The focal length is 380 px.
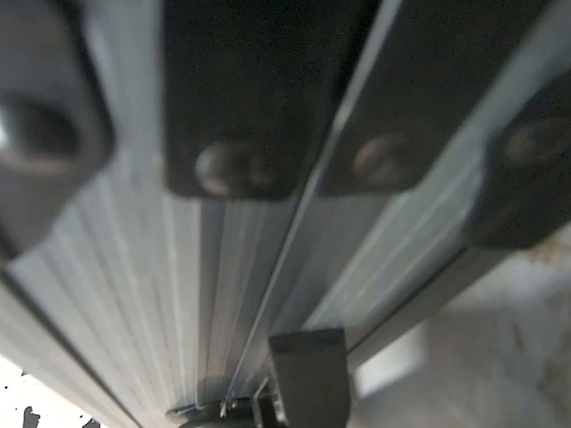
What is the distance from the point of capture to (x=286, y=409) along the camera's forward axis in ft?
0.24

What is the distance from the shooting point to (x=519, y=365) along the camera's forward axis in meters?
0.07

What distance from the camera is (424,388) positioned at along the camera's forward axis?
3.97 inches

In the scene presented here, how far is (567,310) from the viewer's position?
0.202ft

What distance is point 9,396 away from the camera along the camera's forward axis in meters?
0.69

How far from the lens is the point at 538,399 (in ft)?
0.22

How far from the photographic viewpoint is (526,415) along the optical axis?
0.07 metres

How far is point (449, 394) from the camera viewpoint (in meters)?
0.09

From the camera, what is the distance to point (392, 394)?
117 mm
